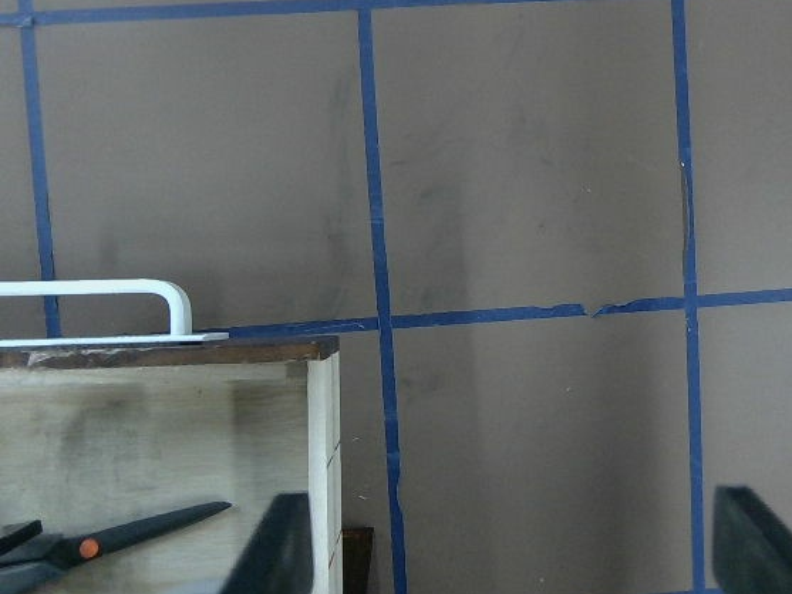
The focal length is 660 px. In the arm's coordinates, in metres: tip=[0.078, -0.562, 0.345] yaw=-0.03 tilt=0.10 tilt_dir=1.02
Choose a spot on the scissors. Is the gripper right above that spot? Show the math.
Scissors: at (36, 559)
Spot straight below the gripper: (453, 333)
Gap right in the image ≈ -0.234 m
Gap up in the image ≈ -0.102 m
Image right, in the arm's axes = (cos(yaw), sin(yaw)) = (cos(-0.03), sin(-0.03)) = (1.000, -0.030)
Image up, in the arm's axes = (-sin(yaw), cos(yaw)) = (0.030, 1.000)
Move = gap right · image right + gap up · image up = -0.234 · (1.000, -0.030) + (-0.102) · (0.030, 1.000) = (-0.237, -0.095) m
New position = tip + move = (0.078, -0.562) + (-0.237, -0.095) = (-0.159, -0.657) m
Length of the move = √((-0.237)² + (-0.095)²) = 0.255 m
Lined up (within 0.02 m)? 0.255 ≥ 0.02, so no
